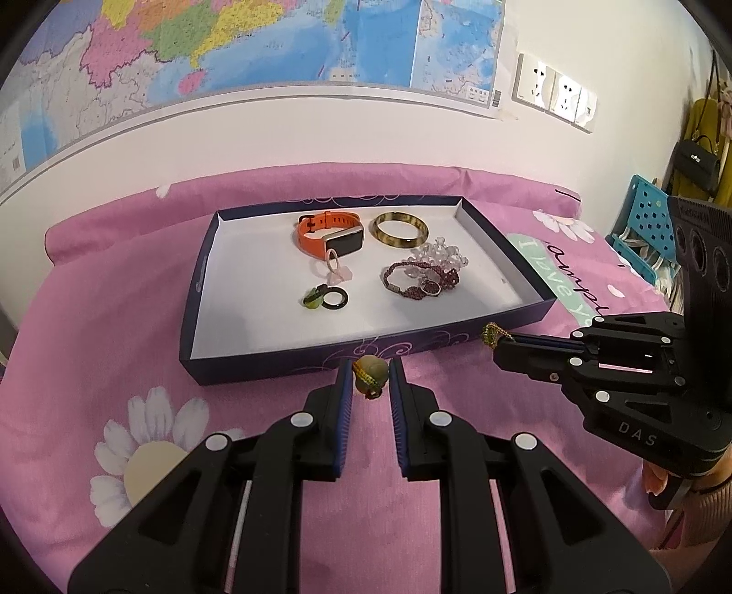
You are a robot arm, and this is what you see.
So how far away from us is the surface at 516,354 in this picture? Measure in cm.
Estimated at 13.7 cm.
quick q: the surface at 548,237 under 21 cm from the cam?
Nope.
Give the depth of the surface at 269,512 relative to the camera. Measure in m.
The camera is 0.044 m from the surface at 269,512.
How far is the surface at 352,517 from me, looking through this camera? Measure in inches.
About 4.6 in from the camera.
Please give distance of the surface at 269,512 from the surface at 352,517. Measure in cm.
Roughly 10.3 cm.
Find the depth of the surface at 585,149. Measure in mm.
That's 411 mm.
